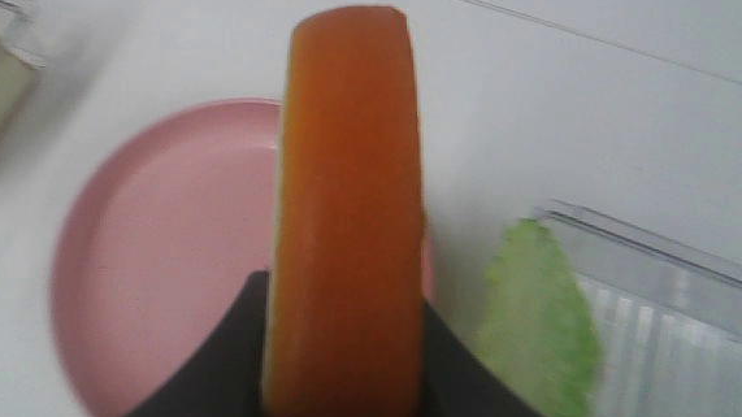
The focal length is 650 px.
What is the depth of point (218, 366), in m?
0.083
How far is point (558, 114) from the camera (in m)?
0.406
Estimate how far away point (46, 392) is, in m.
0.348
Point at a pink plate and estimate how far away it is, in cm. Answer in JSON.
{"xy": [168, 229], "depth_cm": 37.7}
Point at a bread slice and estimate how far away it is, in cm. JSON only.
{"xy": [342, 359], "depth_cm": 7.6}
